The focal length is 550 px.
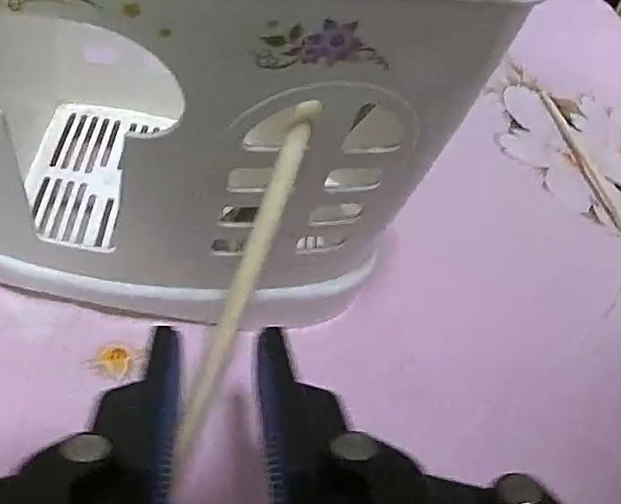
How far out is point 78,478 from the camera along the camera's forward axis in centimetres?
6.9

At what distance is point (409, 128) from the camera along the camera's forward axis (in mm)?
113

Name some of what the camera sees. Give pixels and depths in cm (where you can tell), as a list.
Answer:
- leaning chopstick (271, 201): 11.0 cm
- utensil caddy (137, 50)

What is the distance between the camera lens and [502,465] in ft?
0.563

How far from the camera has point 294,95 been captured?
0.314ft

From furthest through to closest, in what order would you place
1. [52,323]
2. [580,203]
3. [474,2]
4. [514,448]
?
[580,203] → [514,448] → [52,323] → [474,2]

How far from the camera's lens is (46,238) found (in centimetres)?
13.4

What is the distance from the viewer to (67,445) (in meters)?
0.075

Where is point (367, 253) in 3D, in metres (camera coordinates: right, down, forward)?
(0.018, 0.001, 0.170)

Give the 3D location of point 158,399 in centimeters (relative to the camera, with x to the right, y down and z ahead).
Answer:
(-2.6, 2.7, 9.2)

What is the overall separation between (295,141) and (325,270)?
0.064 meters

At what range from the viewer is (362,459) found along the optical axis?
8.0cm

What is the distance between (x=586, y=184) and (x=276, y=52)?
25.1 centimetres

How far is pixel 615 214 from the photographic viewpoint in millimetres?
269

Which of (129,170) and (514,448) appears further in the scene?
(514,448)

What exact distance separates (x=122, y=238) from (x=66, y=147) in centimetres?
6.1

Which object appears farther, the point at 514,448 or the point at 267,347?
the point at 514,448

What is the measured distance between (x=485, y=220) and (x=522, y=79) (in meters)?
0.143
